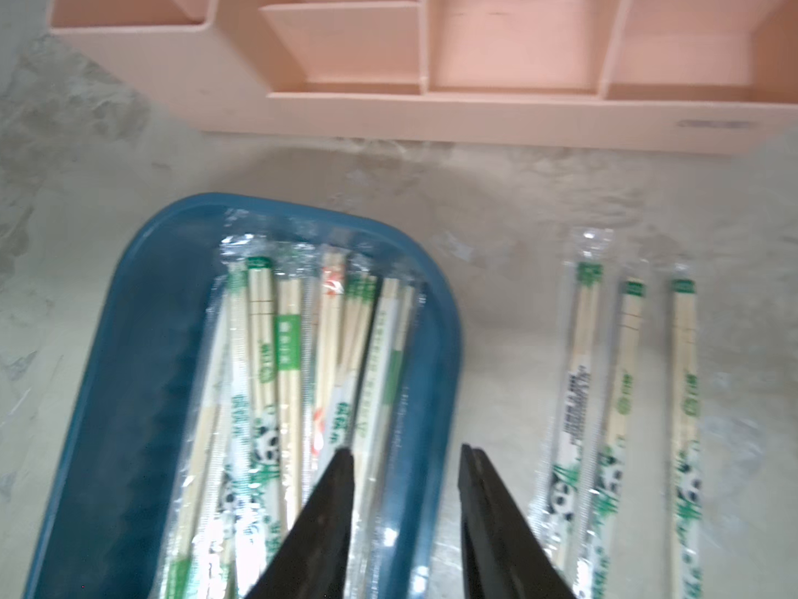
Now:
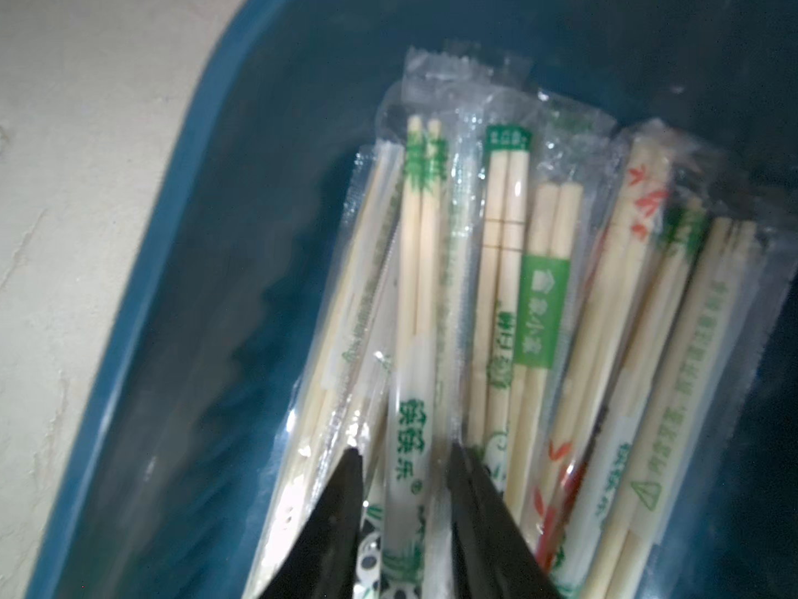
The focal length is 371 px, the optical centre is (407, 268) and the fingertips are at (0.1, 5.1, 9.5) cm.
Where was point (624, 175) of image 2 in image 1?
[323, 269]
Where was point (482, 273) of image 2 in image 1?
[252, 327]
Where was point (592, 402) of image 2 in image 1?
[328, 383]
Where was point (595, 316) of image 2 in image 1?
[320, 339]
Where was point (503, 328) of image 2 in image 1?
[263, 352]
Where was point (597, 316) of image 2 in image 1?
[321, 338]
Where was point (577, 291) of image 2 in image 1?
[311, 328]
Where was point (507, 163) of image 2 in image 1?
[258, 274]
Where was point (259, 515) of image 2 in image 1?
[177, 495]
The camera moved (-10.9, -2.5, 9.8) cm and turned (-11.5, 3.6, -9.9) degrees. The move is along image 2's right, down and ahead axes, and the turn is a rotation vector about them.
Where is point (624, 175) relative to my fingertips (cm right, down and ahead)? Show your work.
Same point in image 1: (323, 269)
Lens distortion: small
With the camera's turn undone = (323, 269) rotated by (11.5, -3.6, 9.9) degrees = (304, 176)
Shift in x = 304 - 624 = -320 px
Pixels from centre = 304 - 407 = -103 px
Depth = (focal length * move right - pixels from centre * move ahead) / shift = (371 * (-10.9) - (-103) * 9.8) / (-320) = (-4043.9 - (-1009.4)) / (-320) = -3034.5 / (-320) = 9.5 cm
Right of the camera ≈ 5.5 cm
Down from the camera ≈ -2.2 cm
Offset = (right, down, depth) - fingertips = (5.5, -2.2, 9.5) - (0.1, 5.1, 9.5) = (5.4, -7.3, 0.0) cm
Between the fingers? no
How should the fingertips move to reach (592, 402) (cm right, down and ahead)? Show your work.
Same point in image 1: (328, 383)
Lens distortion: small
With the camera's turn undone = (328, 383) rotated by (11.5, -3.6, 9.9) degrees = (295, 290)
Shift in x = 295 - 592 = -297 px
Pixels from centre = 295 - 407 = -112 px
Depth = (focal length * move right - pixels from centre * move ahead) / shift = (371 * (-10.9) - (-112) * 9.8) / (-297) = (-4043.9 - (-1097.6)) / (-297) = -2946.3 / (-297) = 9.9 cm
Right of the camera ≈ 4.9 cm
Down from the camera ≈ 3.3 cm
Offset = (right, down, depth) - fingertips = (4.9, 3.3, 9.9) - (0.1, 5.1, 9.5) = (4.8, -1.8, 0.4) cm
Between the fingers? maybe
